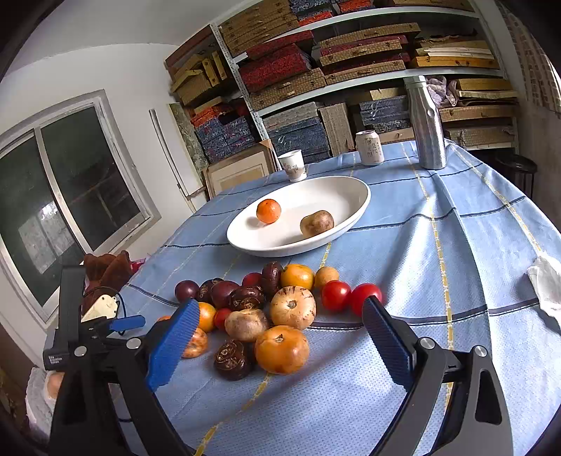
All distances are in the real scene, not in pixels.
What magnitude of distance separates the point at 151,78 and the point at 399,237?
210.0 centimetres

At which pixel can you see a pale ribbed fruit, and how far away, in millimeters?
(293,307), 192 millimeters

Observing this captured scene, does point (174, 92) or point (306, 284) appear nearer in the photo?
point (306, 284)

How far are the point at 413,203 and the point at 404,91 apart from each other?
1.33 meters

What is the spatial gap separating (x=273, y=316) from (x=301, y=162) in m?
0.50

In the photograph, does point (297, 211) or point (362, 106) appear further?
point (362, 106)

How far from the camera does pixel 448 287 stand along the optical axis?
0.16 m

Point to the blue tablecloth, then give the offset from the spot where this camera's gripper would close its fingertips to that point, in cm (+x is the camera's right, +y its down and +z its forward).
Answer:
(438, 267), offset (16.5, -0.7, 5.5)

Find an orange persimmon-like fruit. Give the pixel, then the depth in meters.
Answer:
(281,349), 0.151 meters

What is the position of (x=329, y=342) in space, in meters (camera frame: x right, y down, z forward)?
(0.042, 0.091, 0.172)

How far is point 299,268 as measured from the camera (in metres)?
0.23

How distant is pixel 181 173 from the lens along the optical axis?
1543mm

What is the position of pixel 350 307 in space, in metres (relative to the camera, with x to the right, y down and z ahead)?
(0.064, 0.063, 0.187)

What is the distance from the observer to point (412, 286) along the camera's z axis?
0.601 ft

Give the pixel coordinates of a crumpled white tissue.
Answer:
(545, 284)

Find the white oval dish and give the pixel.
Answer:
[354,207]

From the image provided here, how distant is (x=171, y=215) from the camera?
4.825ft

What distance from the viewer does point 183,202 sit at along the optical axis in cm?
156.8

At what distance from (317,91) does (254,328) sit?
140.0 centimetres

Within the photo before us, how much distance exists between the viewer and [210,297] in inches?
10.63

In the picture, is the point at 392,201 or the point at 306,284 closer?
the point at 306,284

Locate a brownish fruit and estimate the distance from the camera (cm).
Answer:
(316, 223), 27.3 cm

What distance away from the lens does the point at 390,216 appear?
296 mm
